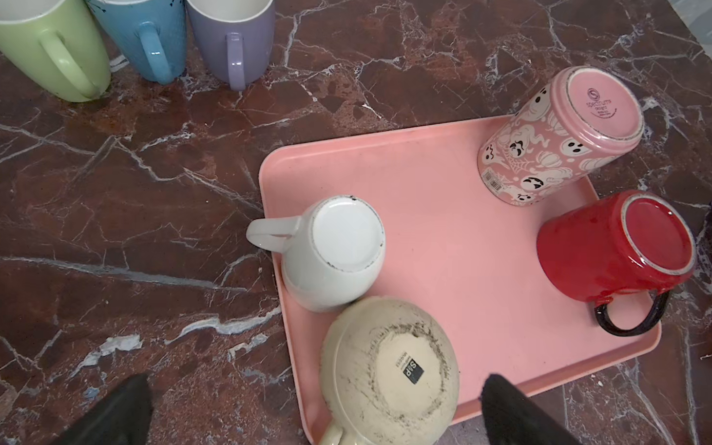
**Estimate the distance from the camera to point (117,316).
A: 43cm
B: 26cm**
B

**Does point (185,284) sit beyond the 20cm mark from the camera?
A: No
B: Yes**
B

**Which object lies further away from the lens, point (277,414) or point (590,335)?
A: point (590,335)
B: point (277,414)**
A

**Depth of point (542,19) from the viewer?
A: 27cm
B: 53cm**
B

**what's the real distance point (264,57) to point (542,19)
A: 74cm
B: 44cm
C: 125cm
D: 26cm**
B

**Estimate how far from the lens point (264,57) is.
A: 67cm
B: 34cm**
B

